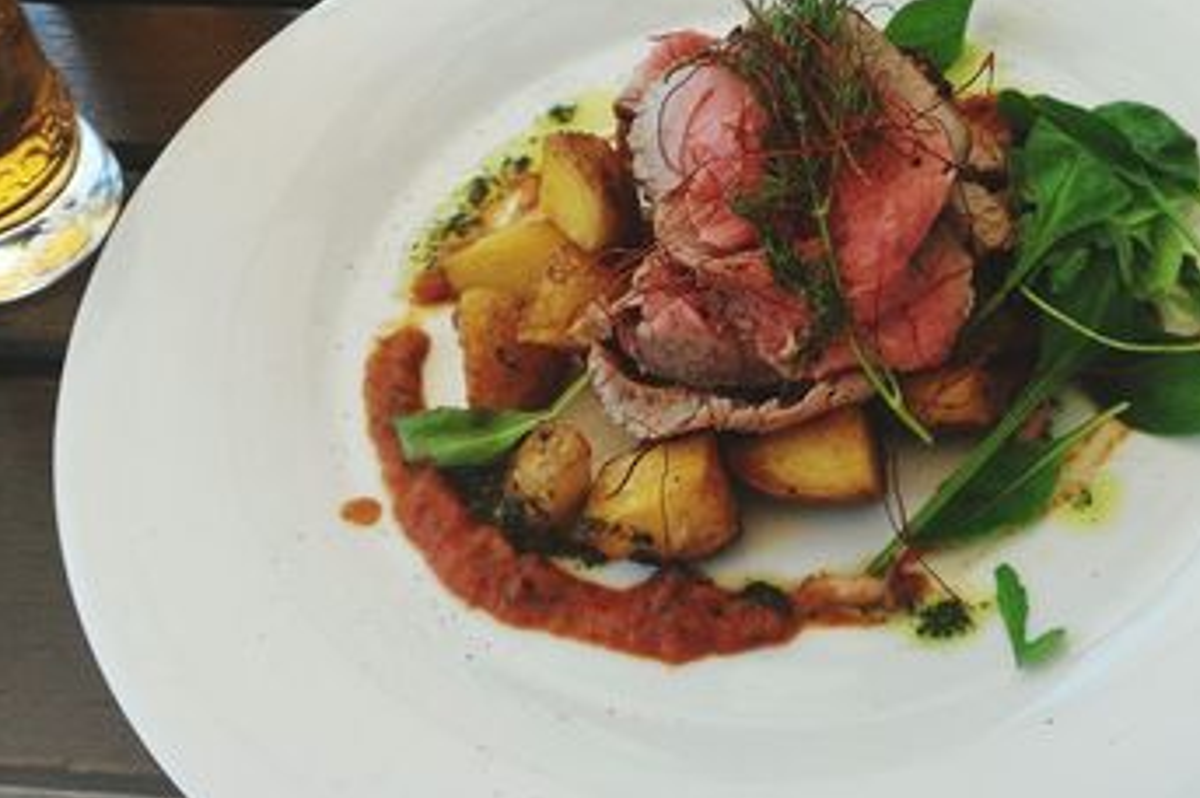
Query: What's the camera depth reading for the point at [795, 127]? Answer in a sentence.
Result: That's 491 mm.
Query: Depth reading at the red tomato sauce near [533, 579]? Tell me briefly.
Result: 464 mm or so.
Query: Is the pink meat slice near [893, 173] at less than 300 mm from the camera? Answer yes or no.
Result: no
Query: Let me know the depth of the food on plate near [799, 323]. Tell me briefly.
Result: Roughly 479 mm from the viewpoint.
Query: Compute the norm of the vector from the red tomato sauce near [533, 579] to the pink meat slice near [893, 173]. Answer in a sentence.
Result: It's about 111 mm.
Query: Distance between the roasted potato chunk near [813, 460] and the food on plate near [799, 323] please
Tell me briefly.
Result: Close to 28 mm.
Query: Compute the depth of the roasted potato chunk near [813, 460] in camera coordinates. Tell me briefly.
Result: About 477 mm from the camera.
